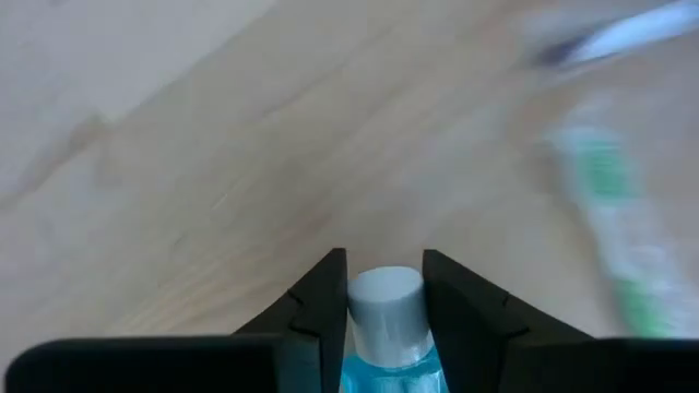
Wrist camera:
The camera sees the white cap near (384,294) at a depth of 3.5 inches.
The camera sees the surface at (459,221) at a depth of 5.0 inches.
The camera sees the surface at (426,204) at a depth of 4.9 inches.
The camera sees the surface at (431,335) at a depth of 3.8 inches.
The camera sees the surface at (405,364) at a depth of 3.7 inches.
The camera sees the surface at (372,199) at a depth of 4.8 inches.
